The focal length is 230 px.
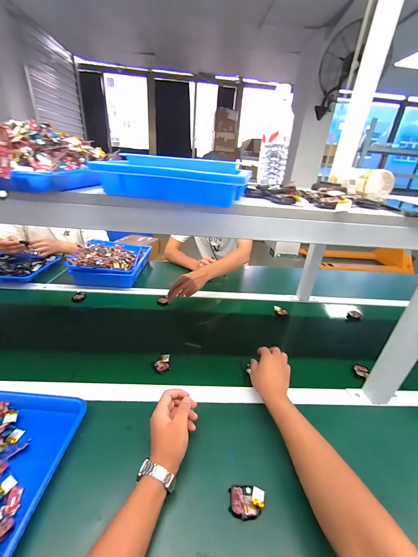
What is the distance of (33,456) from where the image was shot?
15.35 inches

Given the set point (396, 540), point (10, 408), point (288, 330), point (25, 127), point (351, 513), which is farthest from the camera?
point (288, 330)

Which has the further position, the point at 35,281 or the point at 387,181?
the point at 35,281

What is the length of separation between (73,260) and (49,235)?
1.427 feet

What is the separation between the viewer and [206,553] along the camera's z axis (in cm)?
31.4

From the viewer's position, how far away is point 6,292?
80.2cm

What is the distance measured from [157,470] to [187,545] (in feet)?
0.322

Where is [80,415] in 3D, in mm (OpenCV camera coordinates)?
(-240, 257, 434)

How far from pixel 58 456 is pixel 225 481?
0.276 metres

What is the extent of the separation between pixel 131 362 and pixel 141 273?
442 mm

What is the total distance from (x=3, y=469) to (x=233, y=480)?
1.202 feet

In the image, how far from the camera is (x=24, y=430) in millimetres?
422

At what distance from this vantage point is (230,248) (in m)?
1.137

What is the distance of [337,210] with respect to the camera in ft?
1.212

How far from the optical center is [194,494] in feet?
1.203

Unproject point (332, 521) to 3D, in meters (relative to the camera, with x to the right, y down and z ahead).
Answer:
(0.156, 0.308, 0.294)

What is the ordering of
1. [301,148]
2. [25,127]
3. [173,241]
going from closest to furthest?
1. [25,127]
2. [173,241]
3. [301,148]

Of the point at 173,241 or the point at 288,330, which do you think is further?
the point at 173,241

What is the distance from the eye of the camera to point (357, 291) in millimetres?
1919

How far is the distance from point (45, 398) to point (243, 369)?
1.409 ft

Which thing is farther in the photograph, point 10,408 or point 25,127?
point 10,408

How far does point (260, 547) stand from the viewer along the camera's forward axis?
321mm

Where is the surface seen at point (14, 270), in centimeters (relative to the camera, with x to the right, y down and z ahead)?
(-72.3, -2.9, 86.3)
